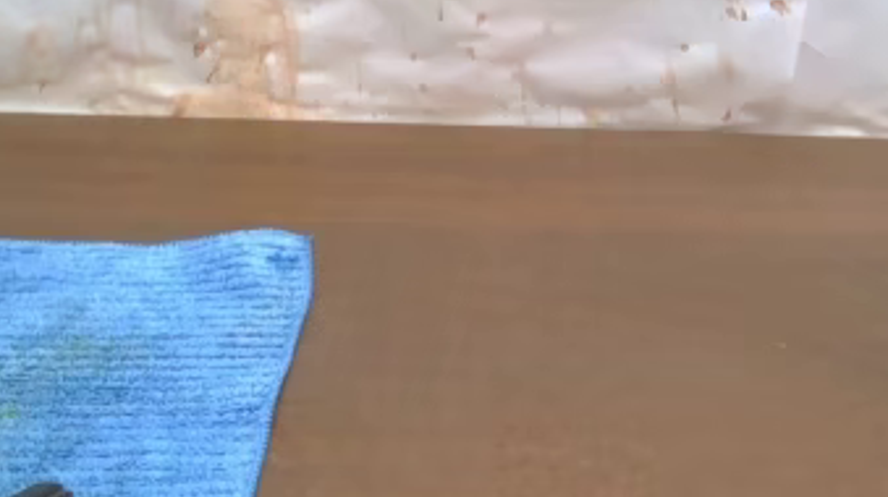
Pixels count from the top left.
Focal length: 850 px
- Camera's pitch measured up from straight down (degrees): 58 deg
